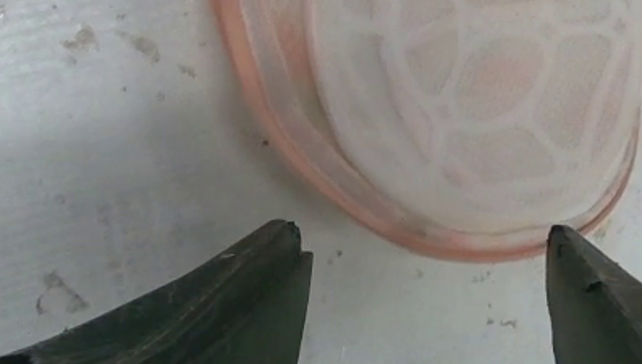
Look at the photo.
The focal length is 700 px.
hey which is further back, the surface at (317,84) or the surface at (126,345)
the surface at (317,84)
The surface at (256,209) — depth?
23.1 centimetres
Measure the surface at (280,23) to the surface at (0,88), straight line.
8.0 centimetres
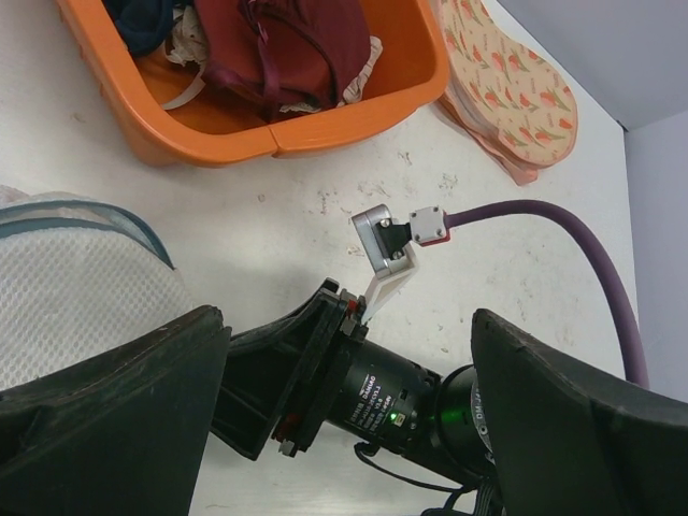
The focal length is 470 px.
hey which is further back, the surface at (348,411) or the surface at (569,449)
the surface at (348,411)
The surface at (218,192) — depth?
36.2 centimetres
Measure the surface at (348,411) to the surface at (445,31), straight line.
41.5 centimetres
